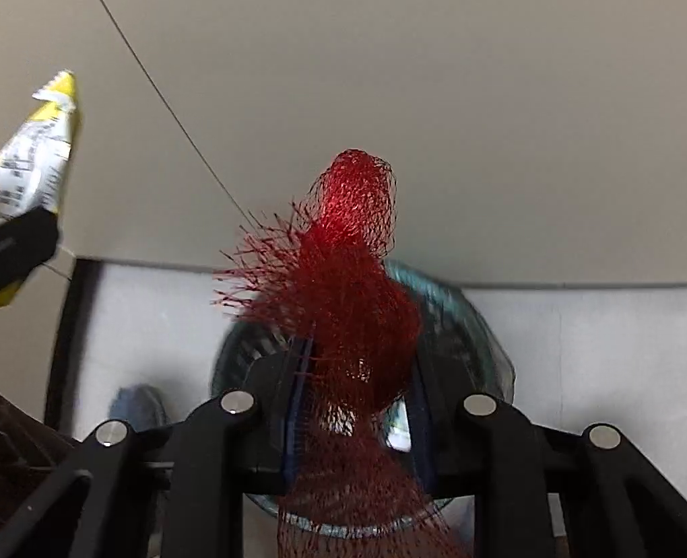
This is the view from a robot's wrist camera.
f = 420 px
[request] distance from camera to the surface at x=652, y=159? Answer in millimetres.
[reply] 234 mm
[request] bin visible? Reply YES or NO.
[reply] YES
